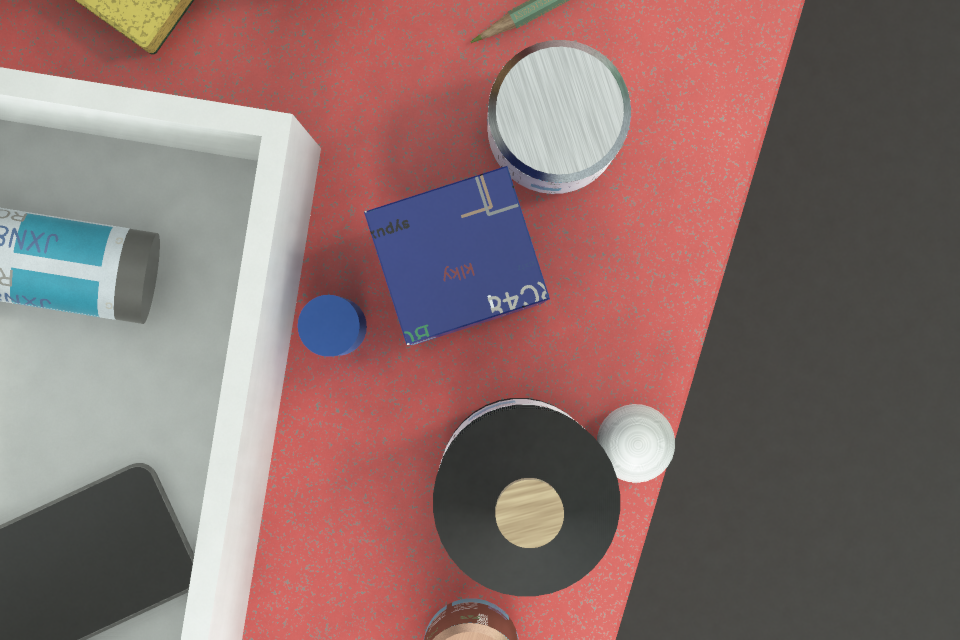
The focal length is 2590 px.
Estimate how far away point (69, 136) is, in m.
1.444
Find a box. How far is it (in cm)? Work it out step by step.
Position in the image: (457, 256)
Edges: (386, 279), (528, 233)
Size in the image = sqrt((528 - 386)^2 + (279 - 233)^2) = 149 px
True size ≈ 7.2 cm
Depth = focal length * true size / size in the image = 2590 * 7.2 / 149 = 125.2 cm
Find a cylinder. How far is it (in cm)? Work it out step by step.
Position in the image: (331, 325)
Edges: (298, 326), (366, 326)
Size in the image = 366 - 298 = 68 px
True size ≈ 3.7 cm
Depth = focal length * true size / size in the image = 2590 * 3.7 / 68 = 140.9 cm
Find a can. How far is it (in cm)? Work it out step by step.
Position in the image: (557, 116)
Edges: (493, 84), (620, 148)
Size in the image = sqrt((620 - 493)^2 + (148 - 84)^2) = 142 px
True size ≈ 7.3 cm
Depth = focal length * true size / size in the image = 2590 * 7.3 / 142 = 133.1 cm
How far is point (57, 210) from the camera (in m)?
1.444
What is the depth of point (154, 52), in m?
1.442
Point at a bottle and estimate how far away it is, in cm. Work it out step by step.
Position in the image: (525, 498)
Edges: (450, 439), (598, 562)
Size in the image = sqrt((598 - 450)^2 + (562 - 439)^2) = 192 px
True size ≈ 9.0 cm
Depth = focal length * true size / size in the image = 2590 * 9.0 / 192 = 121.4 cm
